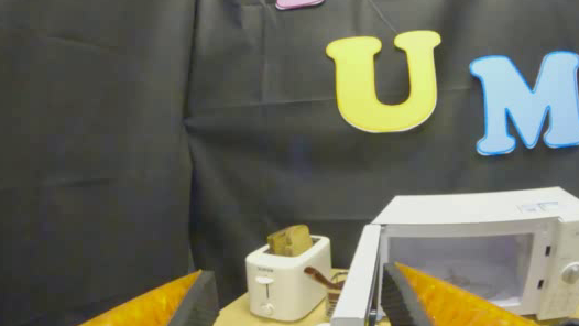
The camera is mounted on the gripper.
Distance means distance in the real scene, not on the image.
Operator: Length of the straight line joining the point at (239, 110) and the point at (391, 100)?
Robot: Roughly 48.2 cm.
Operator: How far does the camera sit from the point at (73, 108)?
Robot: Estimated at 78.2 cm.
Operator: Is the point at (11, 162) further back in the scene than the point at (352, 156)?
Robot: No.
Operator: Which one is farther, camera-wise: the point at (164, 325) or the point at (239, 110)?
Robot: The point at (239, 110) is deeper.
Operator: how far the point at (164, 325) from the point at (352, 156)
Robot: Roughly 93.9 cm.
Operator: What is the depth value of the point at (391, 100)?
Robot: Maybe 98.0 cm.
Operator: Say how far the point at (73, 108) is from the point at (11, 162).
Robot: Close to 23.9 cm.
